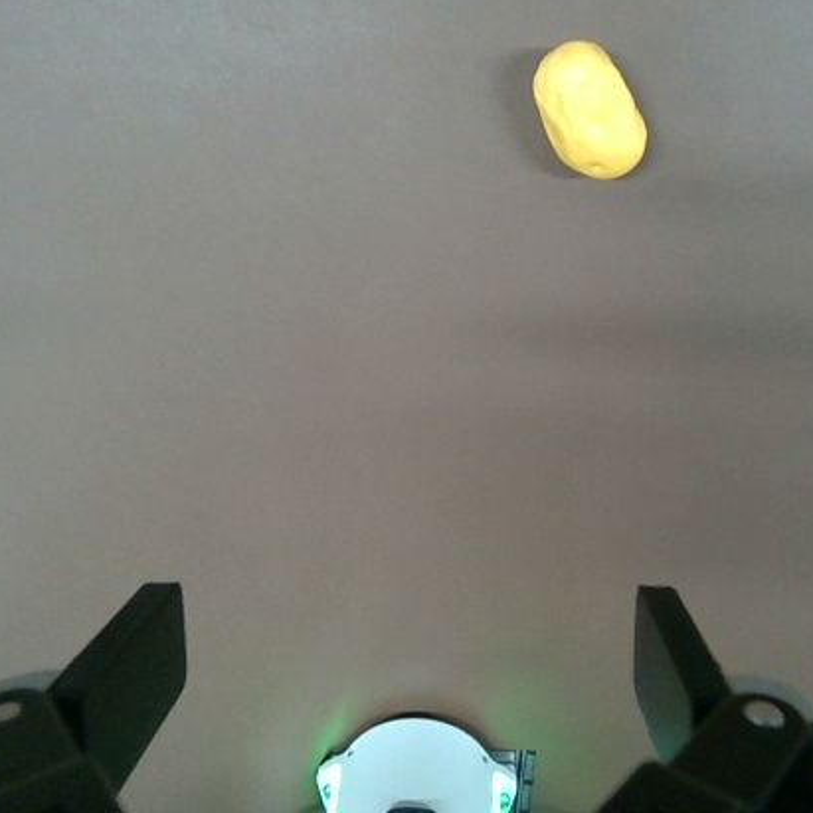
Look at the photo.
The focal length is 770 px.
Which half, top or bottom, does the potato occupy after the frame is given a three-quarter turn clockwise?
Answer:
Top
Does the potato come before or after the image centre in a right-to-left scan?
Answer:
Before
